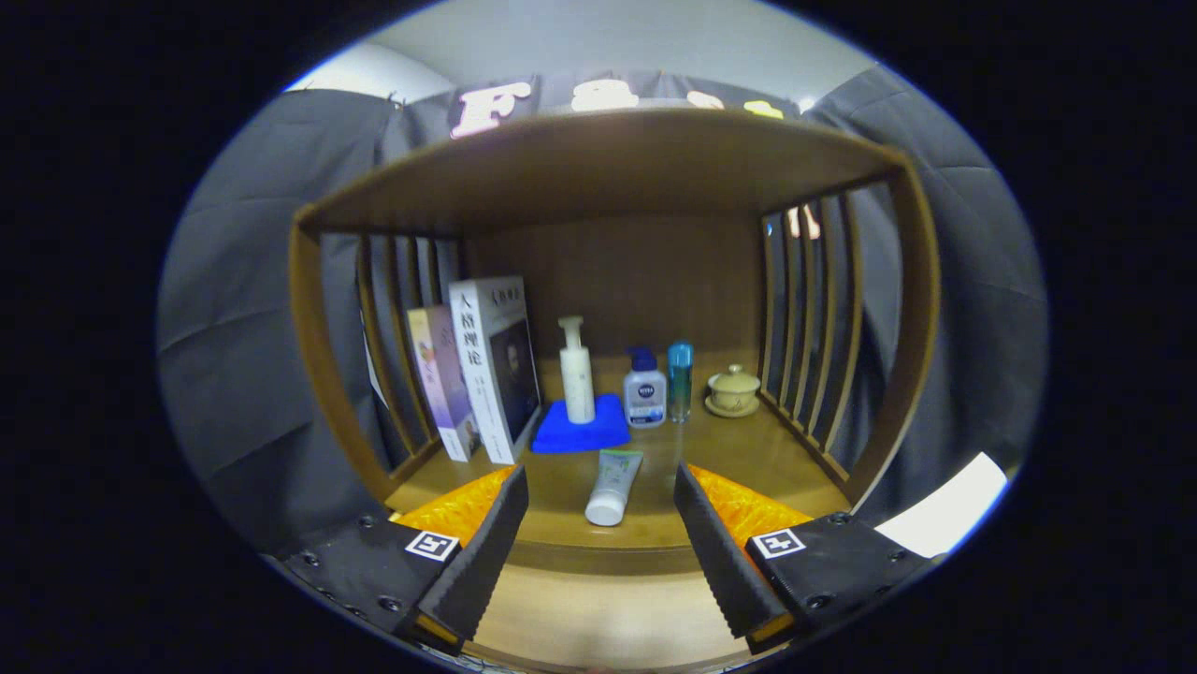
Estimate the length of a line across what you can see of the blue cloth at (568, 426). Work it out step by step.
Actual size ≈ 12.5 cm
Endpoints: (538, 430), (623, 419)
Apparent size = √((623 − 538)² + (430 − 419)²) = 86 px
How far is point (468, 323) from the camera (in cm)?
32.1
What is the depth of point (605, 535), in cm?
24.4
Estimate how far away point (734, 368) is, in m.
0.455
